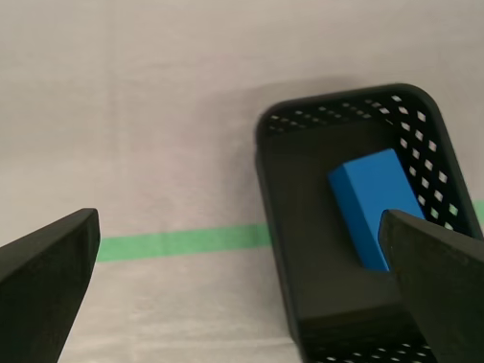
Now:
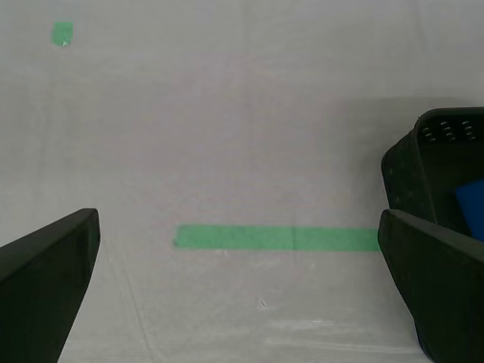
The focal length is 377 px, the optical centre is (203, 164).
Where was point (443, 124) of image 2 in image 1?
[298, 113]
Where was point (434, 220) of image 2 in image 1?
[272, 221]
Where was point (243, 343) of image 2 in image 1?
[116, 350]
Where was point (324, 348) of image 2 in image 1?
[194, 347]
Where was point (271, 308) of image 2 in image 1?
[142, 315]
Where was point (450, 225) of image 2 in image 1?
[324, 212]
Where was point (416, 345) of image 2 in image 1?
[286, 335]
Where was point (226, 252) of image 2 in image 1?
[98, 264]
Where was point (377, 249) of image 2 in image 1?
[248, 245]
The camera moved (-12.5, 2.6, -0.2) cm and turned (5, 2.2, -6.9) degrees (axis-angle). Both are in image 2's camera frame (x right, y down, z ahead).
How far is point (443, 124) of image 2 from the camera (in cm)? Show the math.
In image 1: (298, 113)
Lens distortion: small
Without the rotation = (298, 113) rotated by (-5, -2.2, 6.9) degrees = (286, 157)
Disparity in x = 286 − 443 = -157 px
Pixels from centre = 286 − 203 = 83 px
Depth = (focal length × move right − pixels from centre × move ahead) / disparity = (377 × (-12.5) − 83 × (-0.2)) / (-157) = (-4712.5 − (-16.6)) / (-157) = -4695.9 / (-157) = 29.9 cm
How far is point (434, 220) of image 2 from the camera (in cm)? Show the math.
In image 1: (272, 221)
Lens distortion: small
Without the rotation = (272, 221) rotated by (-5, -2.2, 6.9) degrees = (249, 262)
Disparity in x = 249 − 434 = -185 px
Pixels from centre = 249 − 203 = 46 px
Depth = (focal length × move right − pixels from centre × move ahead) / disparity = (377 × (-12.5) − 46 × (-0.2)) / (-185) = (-4712.5 − (-9.2)) / (-185) = -4703.3 / (-185) = 25.4 cm
